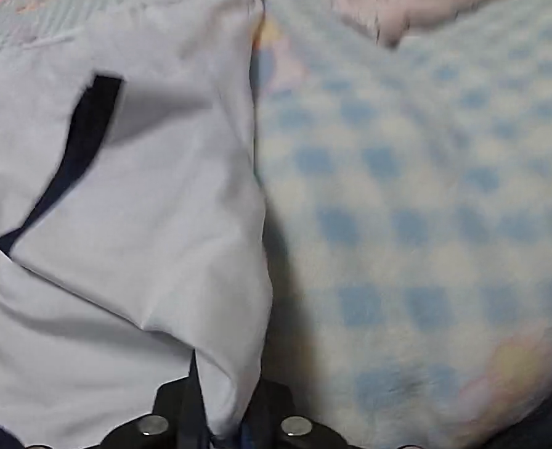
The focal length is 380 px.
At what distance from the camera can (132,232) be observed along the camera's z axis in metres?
0.131

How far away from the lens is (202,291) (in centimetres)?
10.5

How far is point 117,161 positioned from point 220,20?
19.8 cm

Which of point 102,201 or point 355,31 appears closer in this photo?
point 102,201

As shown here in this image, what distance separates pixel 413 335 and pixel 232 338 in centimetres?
5.7

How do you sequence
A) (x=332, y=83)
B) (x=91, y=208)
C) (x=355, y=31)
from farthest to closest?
(x=355, y=31) → (x=332, y=83) → (x=91, y=208)

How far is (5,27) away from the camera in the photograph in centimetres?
57.1

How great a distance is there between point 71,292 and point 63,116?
0.534ft

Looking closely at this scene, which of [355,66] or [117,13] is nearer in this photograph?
[355,66]

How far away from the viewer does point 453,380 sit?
0.102 meters

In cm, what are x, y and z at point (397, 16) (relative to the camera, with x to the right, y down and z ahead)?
(9.6, -15.7, 24.7)

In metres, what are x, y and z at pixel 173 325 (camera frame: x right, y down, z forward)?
(-0.029, 0.029, 0.103)

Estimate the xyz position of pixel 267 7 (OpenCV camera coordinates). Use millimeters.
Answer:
(-2, -201, 312)

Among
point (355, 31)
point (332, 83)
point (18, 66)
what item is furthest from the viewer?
point (18, 66)

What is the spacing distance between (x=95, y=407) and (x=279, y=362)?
0.213ft

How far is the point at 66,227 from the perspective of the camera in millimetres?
139

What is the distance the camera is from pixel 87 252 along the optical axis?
130 mm

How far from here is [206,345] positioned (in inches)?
3.77

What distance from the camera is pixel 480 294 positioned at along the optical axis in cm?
11.3

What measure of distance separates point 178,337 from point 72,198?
0.289 feet

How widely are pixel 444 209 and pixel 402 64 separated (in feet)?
0.376

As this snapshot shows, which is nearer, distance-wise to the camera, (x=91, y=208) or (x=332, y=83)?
(x=91, y=208)

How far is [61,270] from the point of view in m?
0.126
